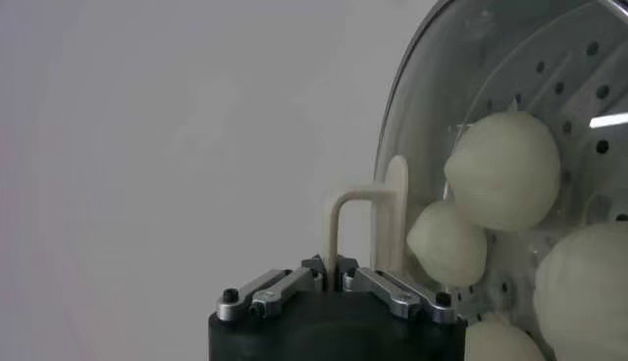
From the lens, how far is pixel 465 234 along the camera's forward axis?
0.259 metres

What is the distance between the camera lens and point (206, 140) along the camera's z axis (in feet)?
1.533

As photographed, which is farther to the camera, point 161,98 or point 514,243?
point 161,98

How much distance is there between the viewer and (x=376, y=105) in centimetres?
47.8

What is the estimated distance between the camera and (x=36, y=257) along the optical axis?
467 millimetres

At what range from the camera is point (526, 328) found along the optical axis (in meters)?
0.233

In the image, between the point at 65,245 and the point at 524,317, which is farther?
the point at 65,245

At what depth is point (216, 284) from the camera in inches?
18.73

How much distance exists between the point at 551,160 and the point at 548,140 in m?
0.012

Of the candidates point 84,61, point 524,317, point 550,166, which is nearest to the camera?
point 550,166

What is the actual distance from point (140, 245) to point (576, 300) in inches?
19.62

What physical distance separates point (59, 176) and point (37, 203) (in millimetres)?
51

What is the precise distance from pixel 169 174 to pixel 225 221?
10.6 centimetres

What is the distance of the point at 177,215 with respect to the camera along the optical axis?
1.540ft

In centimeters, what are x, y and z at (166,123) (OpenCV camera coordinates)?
(-21.6, -8.5, 46.5)

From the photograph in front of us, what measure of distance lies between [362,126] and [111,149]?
36.9 cm

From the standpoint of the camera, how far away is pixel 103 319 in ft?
1.550

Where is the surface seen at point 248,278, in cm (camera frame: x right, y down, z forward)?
(-9.9, 14.3, 47.9)

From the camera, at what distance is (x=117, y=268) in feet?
1.544

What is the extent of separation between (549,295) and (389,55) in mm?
409

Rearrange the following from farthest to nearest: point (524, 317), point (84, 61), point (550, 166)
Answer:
point (84, 61) → point (524, 317) → point (550, 166)

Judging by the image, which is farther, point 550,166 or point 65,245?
point 65,245

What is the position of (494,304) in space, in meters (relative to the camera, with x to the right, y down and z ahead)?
(0.151, 0.104, 0.272)
